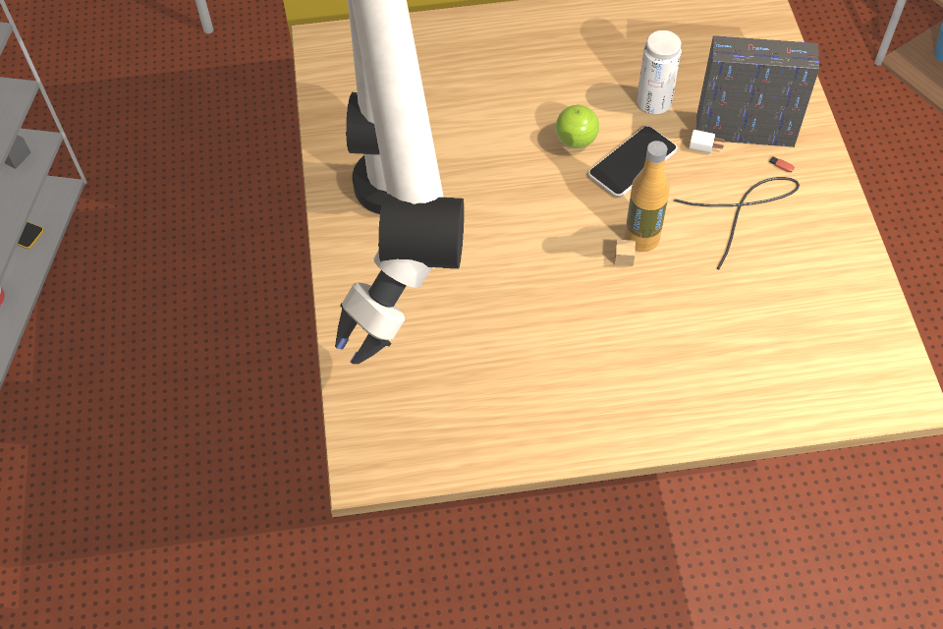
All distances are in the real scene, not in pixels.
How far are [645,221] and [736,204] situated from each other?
0.209m

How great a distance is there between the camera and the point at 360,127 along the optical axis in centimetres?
193.4

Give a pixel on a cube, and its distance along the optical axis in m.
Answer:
(625, 253), 1.994 m

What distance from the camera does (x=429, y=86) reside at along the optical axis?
7.343ft

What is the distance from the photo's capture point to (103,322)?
9.780ft

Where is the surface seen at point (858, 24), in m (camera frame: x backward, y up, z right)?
(-3.475, 0.831, 1.107)

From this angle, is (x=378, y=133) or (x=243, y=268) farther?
(x=243, y=268)

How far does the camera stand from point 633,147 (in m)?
2.142

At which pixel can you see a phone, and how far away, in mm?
[628, 161], 2125 mm

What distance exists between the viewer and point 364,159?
82.83 inches

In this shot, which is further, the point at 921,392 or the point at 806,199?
the point at 806,199

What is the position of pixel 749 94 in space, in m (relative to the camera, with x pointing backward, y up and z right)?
(-2.048, 0.370, 0.470)

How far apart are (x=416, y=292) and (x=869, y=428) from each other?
0.743 meters

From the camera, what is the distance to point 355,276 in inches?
79.37

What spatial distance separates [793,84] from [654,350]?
1.670ft

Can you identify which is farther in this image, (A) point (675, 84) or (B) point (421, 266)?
(A) point (675, 84)

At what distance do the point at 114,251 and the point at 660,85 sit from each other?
1595 millimetres

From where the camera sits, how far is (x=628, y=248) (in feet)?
6.560

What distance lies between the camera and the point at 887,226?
10.150 feet
